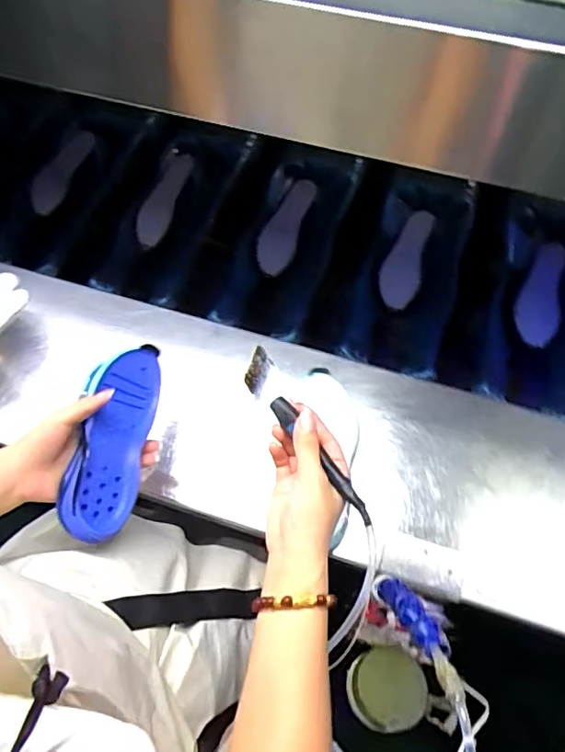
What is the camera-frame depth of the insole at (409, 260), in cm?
75.4
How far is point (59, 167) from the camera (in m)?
0.840
